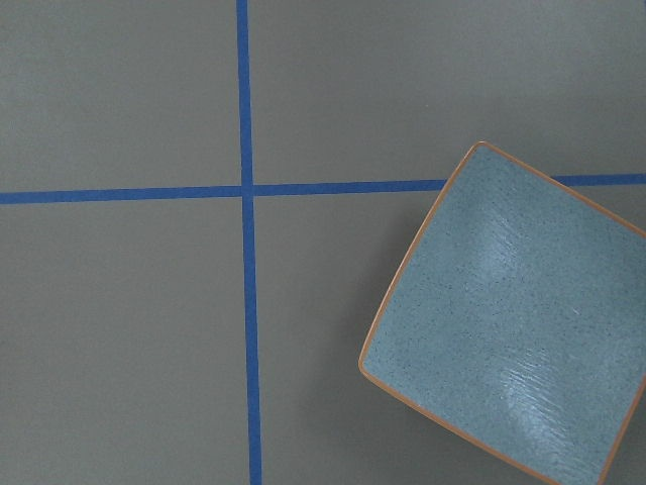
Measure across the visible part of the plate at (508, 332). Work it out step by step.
True size ≈ 21.2 cm
Edges: (465, 437), (595, 203)
Size in pixels = sqrt((595 - 465)^2 + (437 - 203)^2) = 268 px
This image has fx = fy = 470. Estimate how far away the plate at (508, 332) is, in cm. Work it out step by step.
Distance = focal length * true size / size in pixels = 470 * 21.2 / 268 = 37.2 cm
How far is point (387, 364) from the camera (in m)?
0.350
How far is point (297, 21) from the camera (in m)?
0.440
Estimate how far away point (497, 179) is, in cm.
37.5
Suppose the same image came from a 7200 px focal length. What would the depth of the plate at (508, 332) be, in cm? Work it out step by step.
Distance = focal length * true size / size in pixels = 7200 * 21.2 / 268 = 569.6 cm
